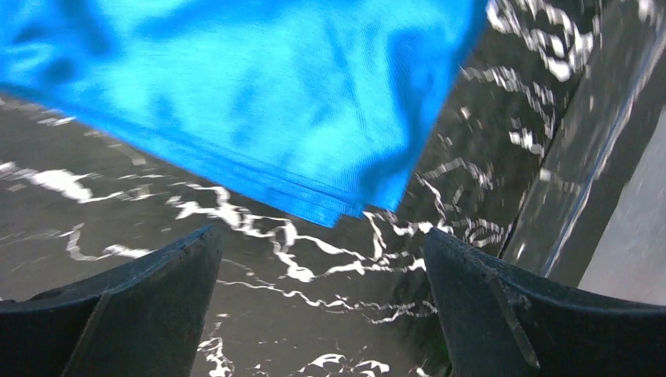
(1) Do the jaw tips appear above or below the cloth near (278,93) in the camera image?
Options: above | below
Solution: below
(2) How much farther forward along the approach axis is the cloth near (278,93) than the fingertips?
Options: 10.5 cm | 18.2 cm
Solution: 10.5 cm
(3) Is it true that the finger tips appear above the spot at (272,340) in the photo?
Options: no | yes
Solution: yes
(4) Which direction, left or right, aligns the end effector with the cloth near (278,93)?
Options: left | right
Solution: left
